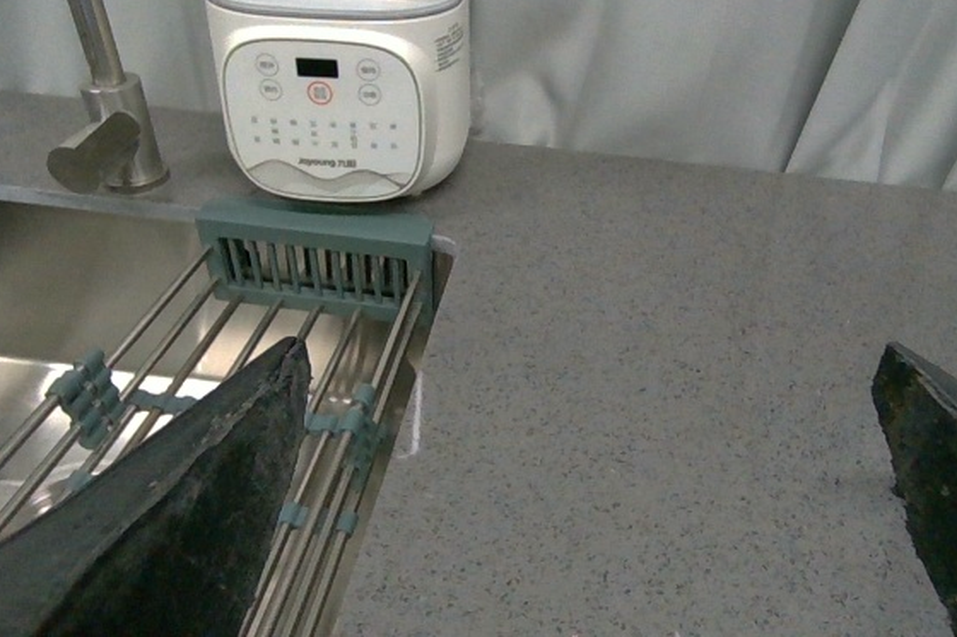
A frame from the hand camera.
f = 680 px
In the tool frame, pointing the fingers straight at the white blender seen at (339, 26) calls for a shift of 0.14 metres left and 0.04 metres down.
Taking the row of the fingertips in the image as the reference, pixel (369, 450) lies below it.
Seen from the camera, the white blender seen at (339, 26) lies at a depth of 0.47 metres.
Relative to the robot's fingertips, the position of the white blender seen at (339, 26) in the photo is higher.
